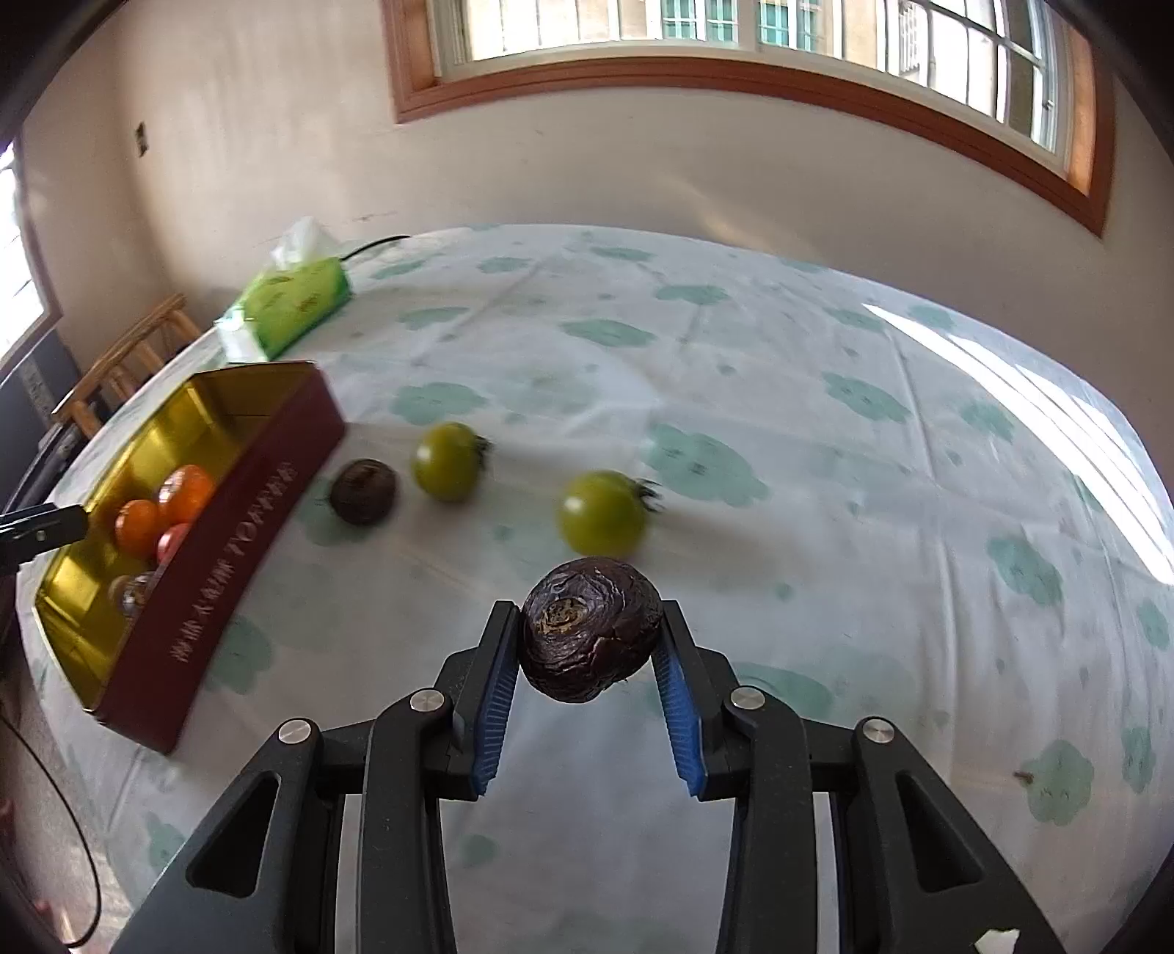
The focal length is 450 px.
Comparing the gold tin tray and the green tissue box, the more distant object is the green tissue box.
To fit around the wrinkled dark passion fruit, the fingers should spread 38 millimetres.
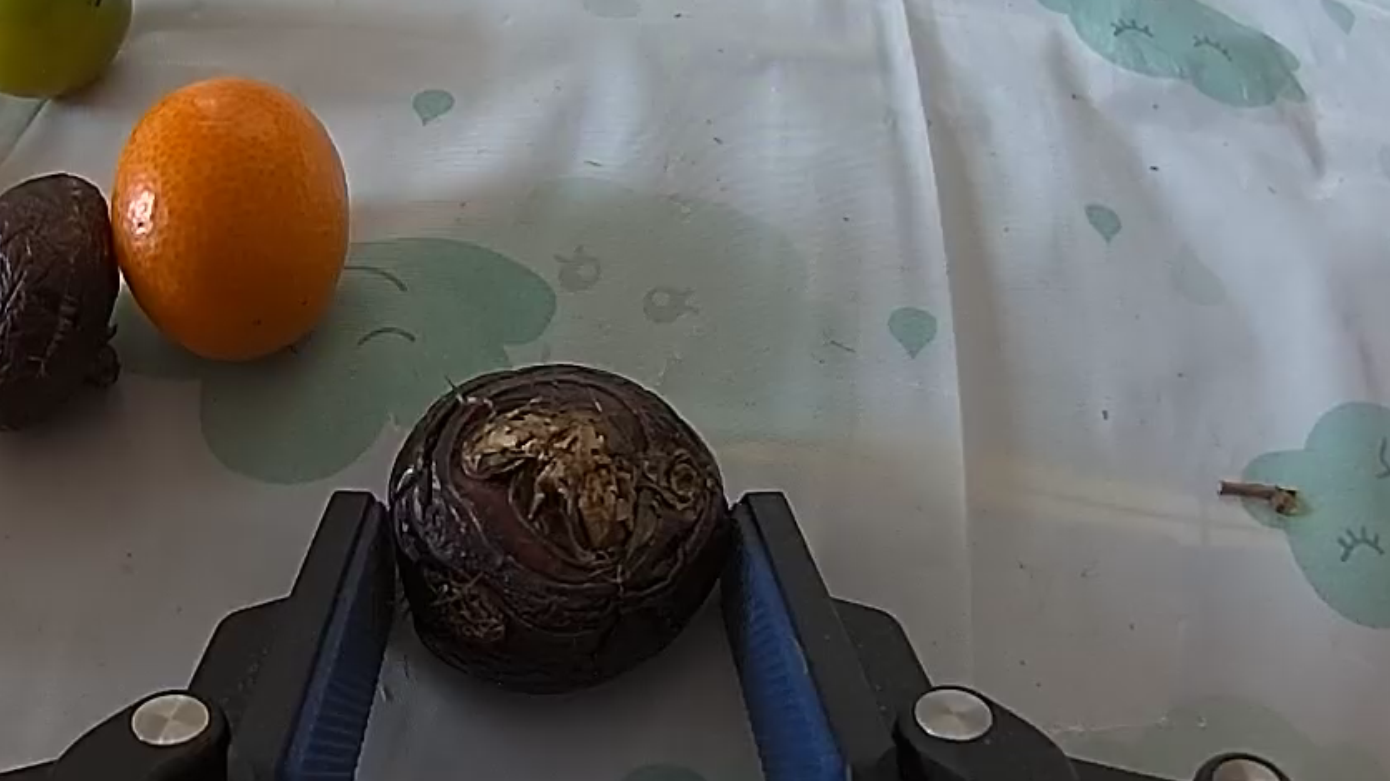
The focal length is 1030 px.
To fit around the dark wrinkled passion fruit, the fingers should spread 38 millimetres.
